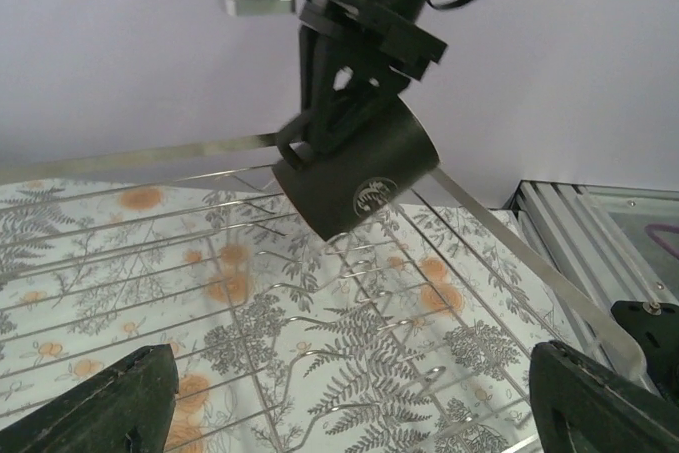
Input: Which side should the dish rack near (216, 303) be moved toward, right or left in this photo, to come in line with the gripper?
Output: right
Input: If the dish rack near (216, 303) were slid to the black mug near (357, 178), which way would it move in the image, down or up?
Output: up
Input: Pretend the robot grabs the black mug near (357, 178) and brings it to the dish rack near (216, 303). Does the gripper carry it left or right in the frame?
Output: left
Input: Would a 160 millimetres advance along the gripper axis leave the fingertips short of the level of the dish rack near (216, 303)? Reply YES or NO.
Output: YES
